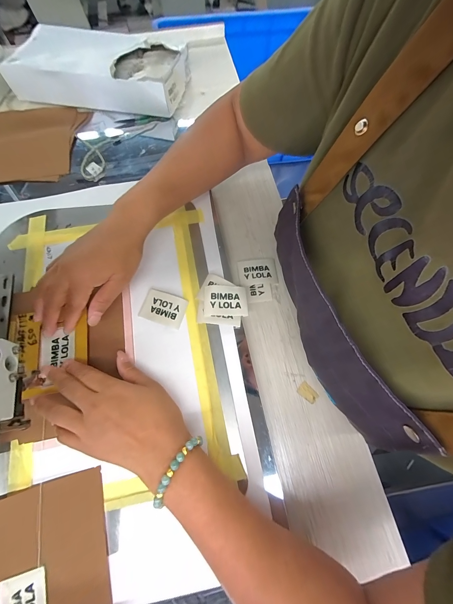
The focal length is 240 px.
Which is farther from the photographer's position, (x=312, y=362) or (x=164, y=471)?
(x=312, y=362)

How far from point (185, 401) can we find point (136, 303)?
140 millimetres

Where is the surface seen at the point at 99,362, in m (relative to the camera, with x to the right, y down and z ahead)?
(-0.156, 0.074, 0.293)

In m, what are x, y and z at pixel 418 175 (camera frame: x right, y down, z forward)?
(0.131, -0.086, 0.162)

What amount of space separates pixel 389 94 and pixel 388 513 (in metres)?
0.394

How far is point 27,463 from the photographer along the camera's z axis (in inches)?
10.17

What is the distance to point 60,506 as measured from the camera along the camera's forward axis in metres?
0.247

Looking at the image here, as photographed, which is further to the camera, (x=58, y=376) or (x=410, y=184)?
(x=58, y=376)

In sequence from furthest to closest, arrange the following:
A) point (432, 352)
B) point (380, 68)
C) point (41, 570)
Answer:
1. point (41, 570)
2. point (380, 68)
3. point (432, 352)

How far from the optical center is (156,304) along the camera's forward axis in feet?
1.037

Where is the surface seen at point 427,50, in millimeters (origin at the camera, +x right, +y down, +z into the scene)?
(127, -159, 151)

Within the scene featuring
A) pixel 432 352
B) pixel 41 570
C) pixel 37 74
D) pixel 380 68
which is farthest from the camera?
pixel 37 74

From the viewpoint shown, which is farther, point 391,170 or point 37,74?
point 37,74

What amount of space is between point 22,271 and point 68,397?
0.705ft

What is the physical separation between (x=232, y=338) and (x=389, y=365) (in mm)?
174

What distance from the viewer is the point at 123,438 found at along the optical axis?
0.224 m

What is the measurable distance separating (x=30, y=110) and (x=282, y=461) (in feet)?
2.421

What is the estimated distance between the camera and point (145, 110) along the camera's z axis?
0.439 m

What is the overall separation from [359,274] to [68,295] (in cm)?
30.3

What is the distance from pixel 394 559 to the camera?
9.86 inches

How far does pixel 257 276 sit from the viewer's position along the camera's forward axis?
1.146 feet

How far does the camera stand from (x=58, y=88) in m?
0.421

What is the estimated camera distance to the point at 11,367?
211 mm
